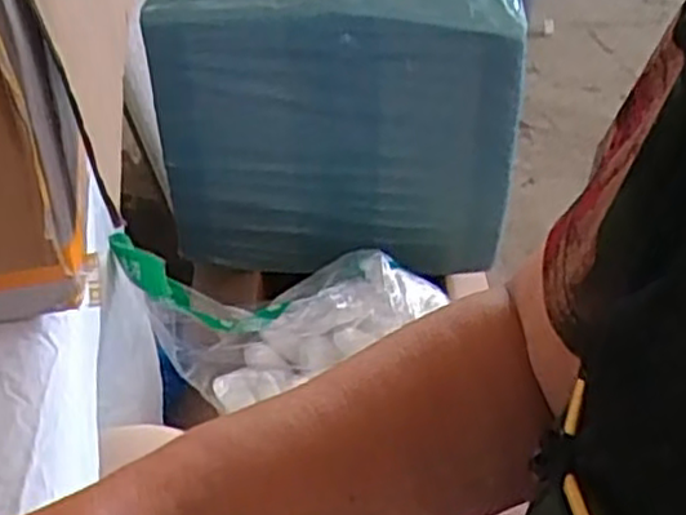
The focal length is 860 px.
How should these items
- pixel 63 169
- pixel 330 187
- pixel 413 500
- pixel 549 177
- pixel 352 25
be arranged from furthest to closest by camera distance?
pixel 549 177 > pixel 330 187 > pixel 352 25 > pixel 63 169 > pixel 413 500

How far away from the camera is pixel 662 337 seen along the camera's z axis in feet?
0.797

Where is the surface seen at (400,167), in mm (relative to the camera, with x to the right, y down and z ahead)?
(67, -105, 995)

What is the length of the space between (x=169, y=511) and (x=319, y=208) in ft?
2.474

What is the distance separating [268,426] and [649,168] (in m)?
0.165

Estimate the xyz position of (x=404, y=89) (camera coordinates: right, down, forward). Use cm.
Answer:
(6.7, -18.4, 93.4)

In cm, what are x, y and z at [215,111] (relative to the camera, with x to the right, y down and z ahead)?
(-14.7, -16.9, 98.4)

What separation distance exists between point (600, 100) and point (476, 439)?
181.9 cm

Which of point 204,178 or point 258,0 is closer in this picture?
point 258,0

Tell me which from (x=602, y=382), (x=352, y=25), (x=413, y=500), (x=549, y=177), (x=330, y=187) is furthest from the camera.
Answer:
(x=549, y=177)

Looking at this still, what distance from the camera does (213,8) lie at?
3.049ft

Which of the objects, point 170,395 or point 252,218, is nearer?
point 170,395

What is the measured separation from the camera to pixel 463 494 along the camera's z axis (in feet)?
1.183

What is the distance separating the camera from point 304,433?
0.327m

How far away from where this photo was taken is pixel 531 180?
5.806 feet

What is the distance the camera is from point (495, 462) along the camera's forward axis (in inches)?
14.13

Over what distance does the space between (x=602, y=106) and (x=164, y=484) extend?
187.9 centimetres

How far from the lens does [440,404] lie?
1.144ft

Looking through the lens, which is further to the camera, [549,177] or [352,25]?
[549,177]

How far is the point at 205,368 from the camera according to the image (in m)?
0.837

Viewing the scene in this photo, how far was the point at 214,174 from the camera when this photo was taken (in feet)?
3.392

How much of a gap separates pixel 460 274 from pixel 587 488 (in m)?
0.877

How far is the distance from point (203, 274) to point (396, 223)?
0.850 feet
